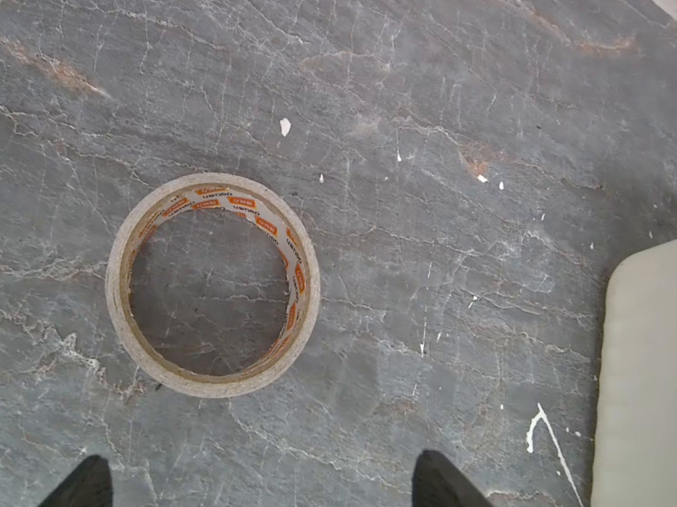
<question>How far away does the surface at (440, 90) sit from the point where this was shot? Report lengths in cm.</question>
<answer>That's 28.6 cm.</answer>
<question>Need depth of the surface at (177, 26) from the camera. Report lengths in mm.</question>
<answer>Around 220 mm.</answer>
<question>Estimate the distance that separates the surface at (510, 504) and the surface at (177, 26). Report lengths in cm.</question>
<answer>It comes to 29.5 cm.</answer>
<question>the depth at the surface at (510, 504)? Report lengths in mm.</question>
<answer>Approximately 228 mm.</answer>
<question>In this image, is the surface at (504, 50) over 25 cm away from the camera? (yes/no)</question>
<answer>Yes</answer>
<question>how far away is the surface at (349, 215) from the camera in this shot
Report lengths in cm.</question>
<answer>Roughly 23.3 cm from the viewpoint.</answer>
